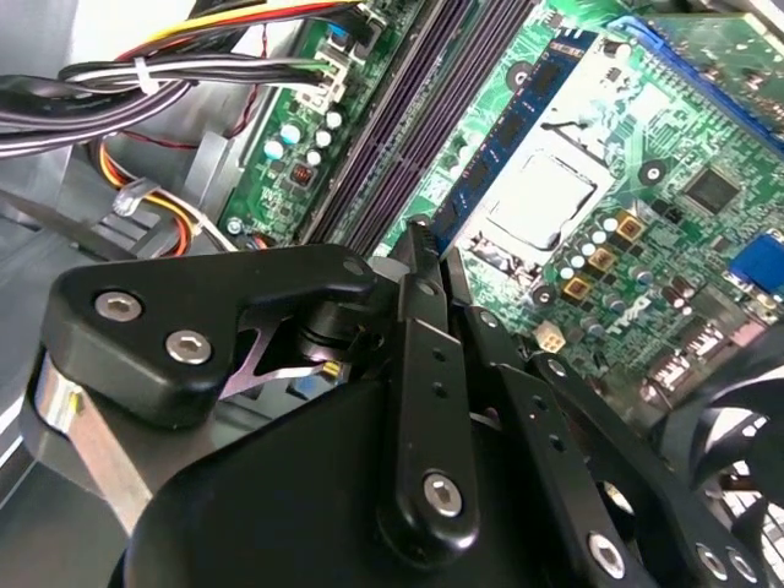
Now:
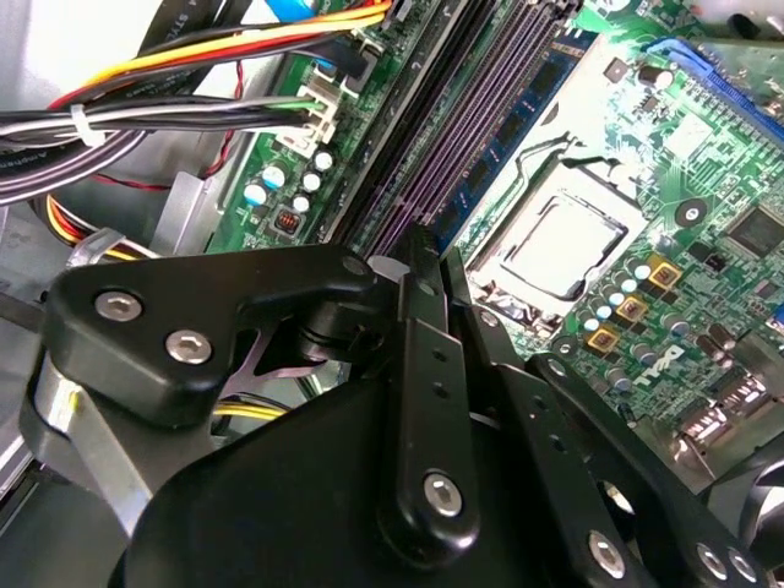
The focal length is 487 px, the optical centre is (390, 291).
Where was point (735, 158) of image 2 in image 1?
[689, 124]
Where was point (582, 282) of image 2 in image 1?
[558, 234]
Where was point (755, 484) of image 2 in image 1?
[706, 407]
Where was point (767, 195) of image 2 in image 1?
[718, 157]
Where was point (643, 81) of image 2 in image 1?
[607, 54]
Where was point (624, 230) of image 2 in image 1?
[594, 187]
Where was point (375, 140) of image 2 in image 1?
[378, 100]
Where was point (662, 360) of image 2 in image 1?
[631, 310]
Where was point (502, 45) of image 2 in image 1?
[487, 22]
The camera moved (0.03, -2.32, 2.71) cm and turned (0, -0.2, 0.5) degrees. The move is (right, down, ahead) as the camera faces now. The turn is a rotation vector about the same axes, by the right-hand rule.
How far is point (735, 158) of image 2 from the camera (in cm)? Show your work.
Same point in image 1: (689, 124)
Lens distortion: small
Corrected for the turn = (689, 124) rotated by (0, 0.2, -0.5) degrees = (690, 121)
Parallax in x = 690 − 735 = -45 px
Pixels from centre = 690 − 390 = 300 px
Depth = (focal length × move right − pixels from centre × move ahead) / parallax = (487 × 0.03 − 300 × 2.71) / (-45) = (14.61 − 813) / (-45) = -798.39 / (-45) = 17.7 cm
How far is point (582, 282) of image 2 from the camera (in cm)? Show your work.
Same point in image 1: (558, 234)
Lens distortion: small
Corrected for the turn = (558, 234) rotated by (0, 0.2, -0.5) degrees = (559, 232)
Parallax in y = 232 − 282 = -50 px
Pixels from centre = 232 − 291 = -59 px
Depth = (focal length × move down − pixels from centre × move ahead) / parallax = (487 × (-2.32) − (-59) × 2.71) / (-50) = (-1129.84 − (-159.89)) / (-50) = -969.95 / (-50) = 19.4 cm
